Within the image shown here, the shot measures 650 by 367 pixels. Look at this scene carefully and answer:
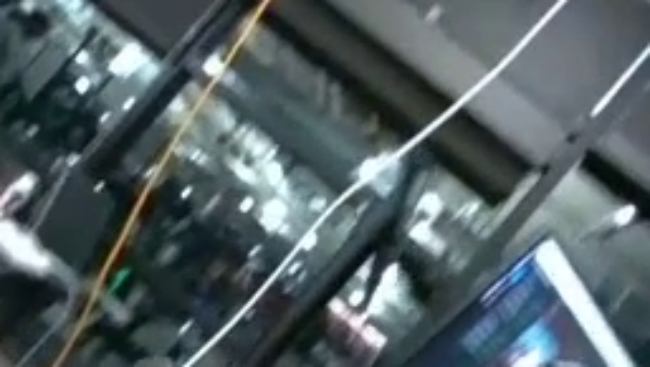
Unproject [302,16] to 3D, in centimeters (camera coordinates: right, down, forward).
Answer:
(-9.0, -59.5, 302.6)

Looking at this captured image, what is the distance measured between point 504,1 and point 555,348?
75.89 inches

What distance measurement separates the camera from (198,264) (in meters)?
3.274

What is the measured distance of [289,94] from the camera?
3215mm

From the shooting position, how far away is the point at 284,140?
3.202m

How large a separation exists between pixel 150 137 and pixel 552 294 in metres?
2.445

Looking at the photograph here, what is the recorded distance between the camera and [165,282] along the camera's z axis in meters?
3.272

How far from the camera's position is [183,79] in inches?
130.73

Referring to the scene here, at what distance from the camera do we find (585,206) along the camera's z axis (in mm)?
2880

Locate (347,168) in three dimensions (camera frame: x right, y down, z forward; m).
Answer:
(0.079, -0.052, 3.168)

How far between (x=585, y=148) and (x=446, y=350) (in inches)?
70.06

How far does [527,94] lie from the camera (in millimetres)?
2828

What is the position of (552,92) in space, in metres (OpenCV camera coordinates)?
(0.748, -0.295, 2.823)

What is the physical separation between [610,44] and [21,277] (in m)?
2.009

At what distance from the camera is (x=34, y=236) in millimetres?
2656

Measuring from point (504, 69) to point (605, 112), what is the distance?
0.357m

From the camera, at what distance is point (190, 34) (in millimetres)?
3176
